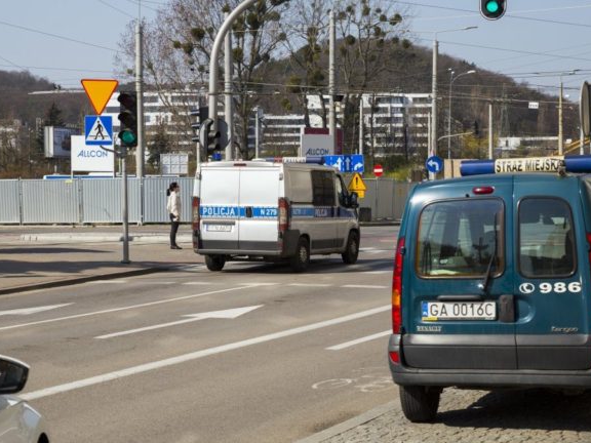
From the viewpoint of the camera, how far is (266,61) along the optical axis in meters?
57.0

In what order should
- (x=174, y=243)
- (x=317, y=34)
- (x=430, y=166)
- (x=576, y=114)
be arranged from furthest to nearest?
(x=576, y=114)
(x=317, y=34)
(x=430, y=166)
(x=174, y=243)

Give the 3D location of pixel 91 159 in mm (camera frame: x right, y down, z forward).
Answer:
(-10080, -3074, 51889)

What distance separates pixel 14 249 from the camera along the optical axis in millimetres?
29097

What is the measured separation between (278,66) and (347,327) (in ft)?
149

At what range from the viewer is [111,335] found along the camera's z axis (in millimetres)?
13082

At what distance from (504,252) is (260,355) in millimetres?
4425

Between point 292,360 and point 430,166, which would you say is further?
point 430,166

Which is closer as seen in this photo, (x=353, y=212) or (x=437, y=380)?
(x=437, y=380)

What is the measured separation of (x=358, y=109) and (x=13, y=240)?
40.7 meters

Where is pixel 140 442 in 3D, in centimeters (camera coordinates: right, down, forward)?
(-110, 157, 744)

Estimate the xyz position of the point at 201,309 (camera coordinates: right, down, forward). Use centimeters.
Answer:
(-143, 134, 1607)

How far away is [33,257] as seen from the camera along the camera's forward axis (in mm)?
26079

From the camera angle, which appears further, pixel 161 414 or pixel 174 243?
pixel 174 243

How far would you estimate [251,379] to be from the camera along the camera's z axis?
9976 mm

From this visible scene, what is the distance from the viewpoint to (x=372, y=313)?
15418 millimetres

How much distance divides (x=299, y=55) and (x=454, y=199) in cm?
5226

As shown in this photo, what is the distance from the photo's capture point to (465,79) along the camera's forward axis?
75.7m

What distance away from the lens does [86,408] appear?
854 centimetres

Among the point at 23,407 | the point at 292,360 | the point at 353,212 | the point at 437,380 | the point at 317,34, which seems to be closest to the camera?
the point at 23,407

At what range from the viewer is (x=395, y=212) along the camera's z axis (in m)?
59.4

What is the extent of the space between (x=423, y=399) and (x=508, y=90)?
62.9 meters

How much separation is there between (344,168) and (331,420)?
1297 inches
